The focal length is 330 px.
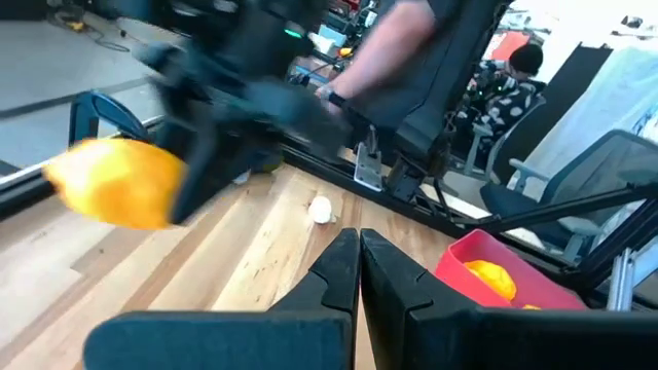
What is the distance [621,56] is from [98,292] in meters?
3.967

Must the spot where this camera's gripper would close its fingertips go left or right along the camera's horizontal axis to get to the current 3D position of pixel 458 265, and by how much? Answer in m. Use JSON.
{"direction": "right", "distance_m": 0.135}

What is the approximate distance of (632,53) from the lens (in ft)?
9.116

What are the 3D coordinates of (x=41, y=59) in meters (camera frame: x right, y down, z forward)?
(-2.056, -0.915, 2.341)

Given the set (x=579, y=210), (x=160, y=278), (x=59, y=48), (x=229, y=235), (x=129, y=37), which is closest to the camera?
(x=160, y=278)

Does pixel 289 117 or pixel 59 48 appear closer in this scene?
pixel 289 117

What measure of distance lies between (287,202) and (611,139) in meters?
1.876

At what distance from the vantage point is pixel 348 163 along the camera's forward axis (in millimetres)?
607

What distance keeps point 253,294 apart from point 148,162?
0.172 meters

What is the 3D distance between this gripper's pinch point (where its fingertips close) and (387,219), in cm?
43.2

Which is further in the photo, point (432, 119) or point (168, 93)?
point (432, 119)

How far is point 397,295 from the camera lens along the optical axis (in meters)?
0.064

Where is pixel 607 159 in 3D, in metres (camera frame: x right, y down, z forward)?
(1.372, -0.139, 1.637)

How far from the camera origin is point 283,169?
534 millimetres

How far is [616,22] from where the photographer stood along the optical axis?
3186 mm

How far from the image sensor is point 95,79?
2406 millimetres

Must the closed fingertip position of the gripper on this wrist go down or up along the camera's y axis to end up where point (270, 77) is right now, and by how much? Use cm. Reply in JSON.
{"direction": "up", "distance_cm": 8.7}

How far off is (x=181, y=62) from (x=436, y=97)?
34.9 cm

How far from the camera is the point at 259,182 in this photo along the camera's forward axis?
18.69 inches

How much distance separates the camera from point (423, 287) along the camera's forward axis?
66 mm

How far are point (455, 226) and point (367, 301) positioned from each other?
1.703 feet

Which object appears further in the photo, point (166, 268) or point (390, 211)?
point (390, 211)

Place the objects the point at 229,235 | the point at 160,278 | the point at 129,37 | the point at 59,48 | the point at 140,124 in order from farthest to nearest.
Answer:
1. the point at 129,37
2. the point at 59,48
3. the point at 140,124
4. the point at 229,235
5. the point at 160,278

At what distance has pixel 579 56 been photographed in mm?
3308

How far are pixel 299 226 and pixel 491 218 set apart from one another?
33.9cm

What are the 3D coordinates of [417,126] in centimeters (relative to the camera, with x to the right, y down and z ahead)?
(12.6, -8.9, 48.4)

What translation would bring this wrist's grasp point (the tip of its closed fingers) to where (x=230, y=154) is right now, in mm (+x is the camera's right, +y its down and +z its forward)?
(-70, -39, 89)
